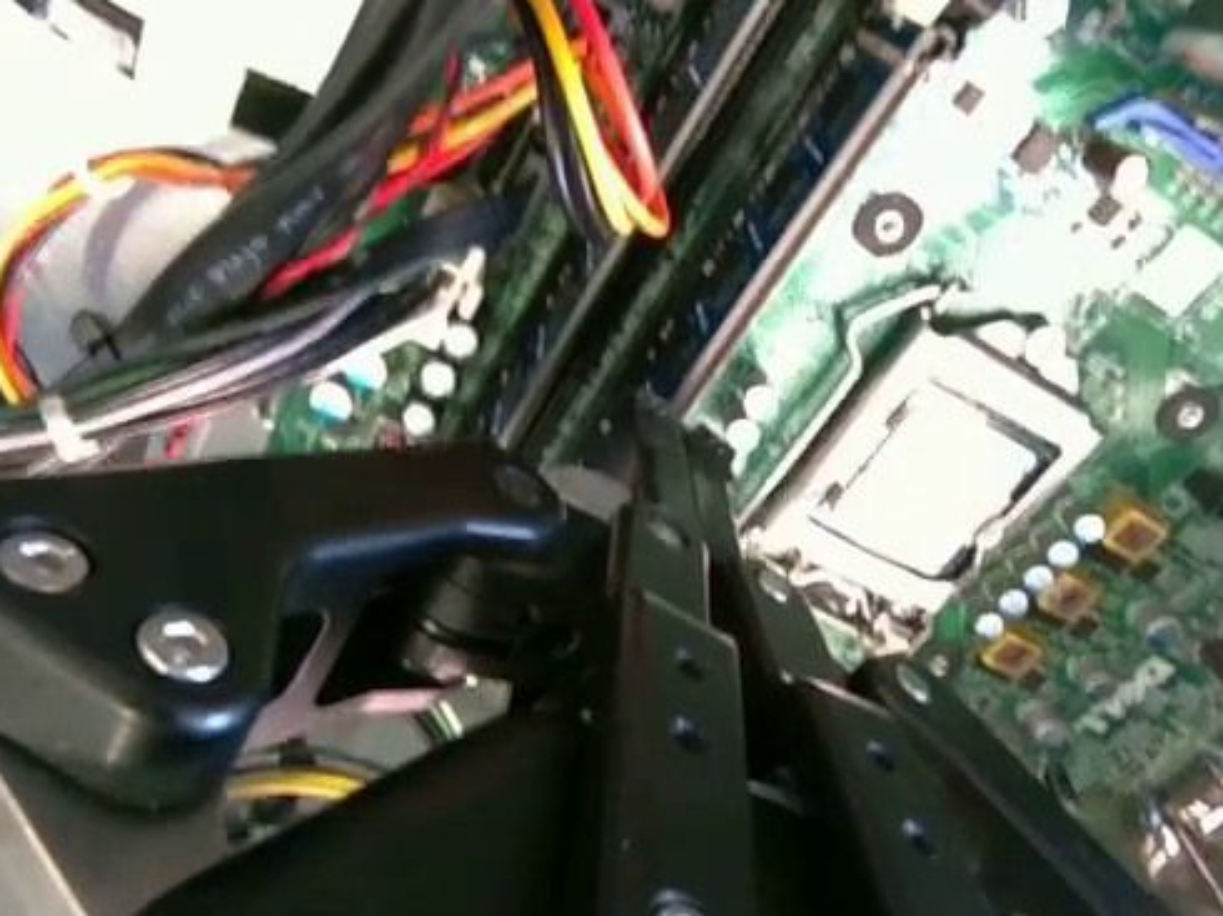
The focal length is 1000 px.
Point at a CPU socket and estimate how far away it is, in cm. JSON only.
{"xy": [954, 440], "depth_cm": 18.8}
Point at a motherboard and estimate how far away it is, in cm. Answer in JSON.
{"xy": [1017, 308], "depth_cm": 17.8}
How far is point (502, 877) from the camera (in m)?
0.070
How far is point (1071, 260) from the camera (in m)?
0.173
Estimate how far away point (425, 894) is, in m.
0.066
